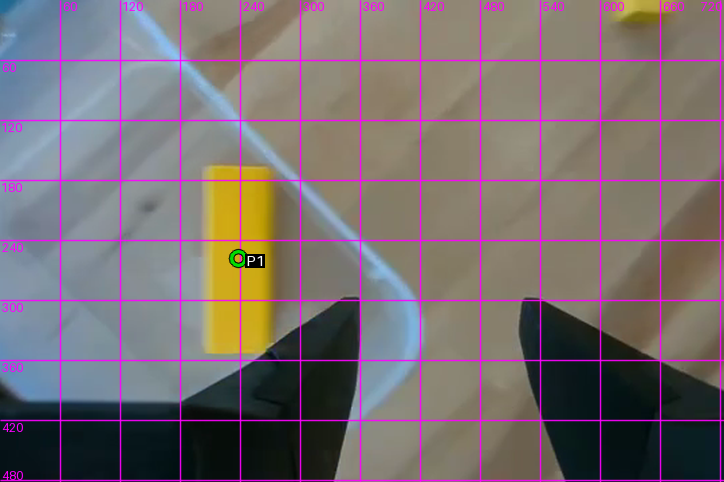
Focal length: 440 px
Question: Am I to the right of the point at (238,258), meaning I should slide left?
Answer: yes

